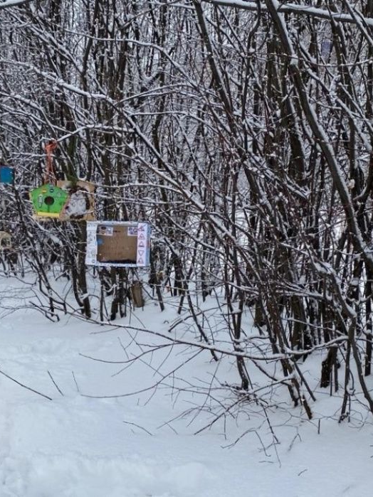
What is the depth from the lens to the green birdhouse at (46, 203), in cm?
425.8
